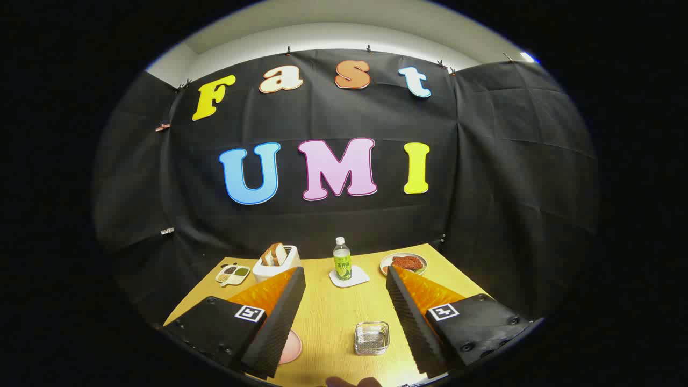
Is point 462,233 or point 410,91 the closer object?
point 410,91

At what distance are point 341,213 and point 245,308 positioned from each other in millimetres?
798

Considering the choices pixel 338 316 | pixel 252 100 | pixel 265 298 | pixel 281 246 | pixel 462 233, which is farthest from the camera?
pixel 462 233

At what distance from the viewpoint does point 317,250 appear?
0.888 m

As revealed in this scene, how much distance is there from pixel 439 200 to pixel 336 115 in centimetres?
75.9

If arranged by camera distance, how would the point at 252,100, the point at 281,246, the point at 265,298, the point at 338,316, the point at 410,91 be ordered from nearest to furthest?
1. the point at 265,298
2. the point at 338,316
3. the point at 281,246
4. the point at 252,100
5. the point at 410,91

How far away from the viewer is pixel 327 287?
0.595 m

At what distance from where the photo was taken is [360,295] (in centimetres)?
53.6

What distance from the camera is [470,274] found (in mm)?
762

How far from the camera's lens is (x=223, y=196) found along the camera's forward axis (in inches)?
30.92

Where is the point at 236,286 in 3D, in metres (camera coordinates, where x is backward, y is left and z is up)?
(-0.562, 0.485, -0.424)

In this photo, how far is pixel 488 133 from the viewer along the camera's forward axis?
2.143 ft

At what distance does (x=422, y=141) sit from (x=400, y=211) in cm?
44.9

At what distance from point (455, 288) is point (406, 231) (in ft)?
1.622

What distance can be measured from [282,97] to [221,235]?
0.949 metres

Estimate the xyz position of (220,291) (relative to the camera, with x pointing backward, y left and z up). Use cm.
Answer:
(-49.7, 54.0, -44.1)

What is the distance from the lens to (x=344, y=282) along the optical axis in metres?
0.606

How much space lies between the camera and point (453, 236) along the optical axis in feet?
3.019

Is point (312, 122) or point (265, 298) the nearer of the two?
point (265, 298)

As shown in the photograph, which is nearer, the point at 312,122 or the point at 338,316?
the point at 338,316

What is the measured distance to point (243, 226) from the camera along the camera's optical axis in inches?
32.59

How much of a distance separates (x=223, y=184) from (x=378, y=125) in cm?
88.2

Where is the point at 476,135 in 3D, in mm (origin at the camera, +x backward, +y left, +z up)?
(-732, -722, 421)
